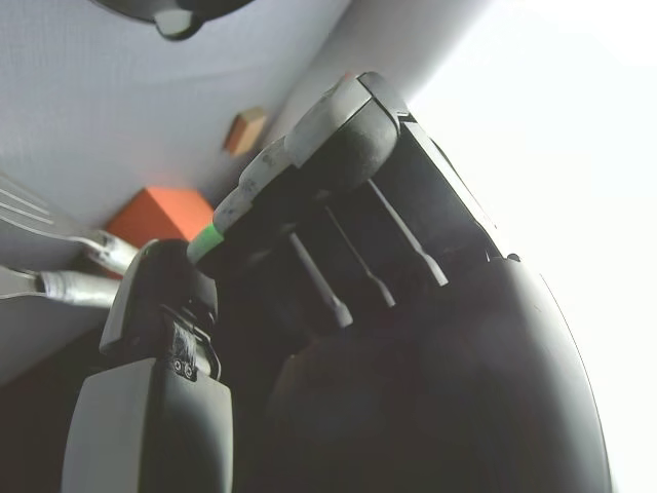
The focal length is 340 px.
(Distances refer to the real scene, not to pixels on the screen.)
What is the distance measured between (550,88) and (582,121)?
0.144ft

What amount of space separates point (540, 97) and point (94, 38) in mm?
338

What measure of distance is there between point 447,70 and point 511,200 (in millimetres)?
153

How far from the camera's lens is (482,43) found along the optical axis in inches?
11.58

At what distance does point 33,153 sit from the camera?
0.663 feet

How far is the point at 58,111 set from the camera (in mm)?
189

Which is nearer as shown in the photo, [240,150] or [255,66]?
[255,66]

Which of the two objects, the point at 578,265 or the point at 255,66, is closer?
the point at 255,66

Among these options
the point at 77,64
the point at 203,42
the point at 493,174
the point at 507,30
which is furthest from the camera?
the point at 493,174

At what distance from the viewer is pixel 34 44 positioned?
0.486 ft

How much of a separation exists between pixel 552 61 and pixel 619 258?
0.742ft

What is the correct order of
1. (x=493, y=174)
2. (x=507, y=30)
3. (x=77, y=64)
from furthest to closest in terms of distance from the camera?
(x=493, y=174), (x=507, y=30), (x=77, y=64)

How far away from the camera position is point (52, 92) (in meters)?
0.18

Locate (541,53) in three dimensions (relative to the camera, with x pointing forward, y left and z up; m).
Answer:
(0.288, -0.164, 0.179)

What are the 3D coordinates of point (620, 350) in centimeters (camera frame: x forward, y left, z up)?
(43.5, -35.0, -11.5)

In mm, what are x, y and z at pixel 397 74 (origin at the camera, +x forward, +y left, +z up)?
(328, -45, 183)

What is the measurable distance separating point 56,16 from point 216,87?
0.445 ft

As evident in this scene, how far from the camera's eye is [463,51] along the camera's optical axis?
0.988 ft

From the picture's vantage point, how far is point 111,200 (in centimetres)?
31.8

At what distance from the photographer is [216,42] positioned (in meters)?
0.23

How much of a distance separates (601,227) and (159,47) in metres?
0.43

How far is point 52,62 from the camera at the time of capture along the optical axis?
162 millimetres

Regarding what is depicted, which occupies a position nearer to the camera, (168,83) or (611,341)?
(168,83)
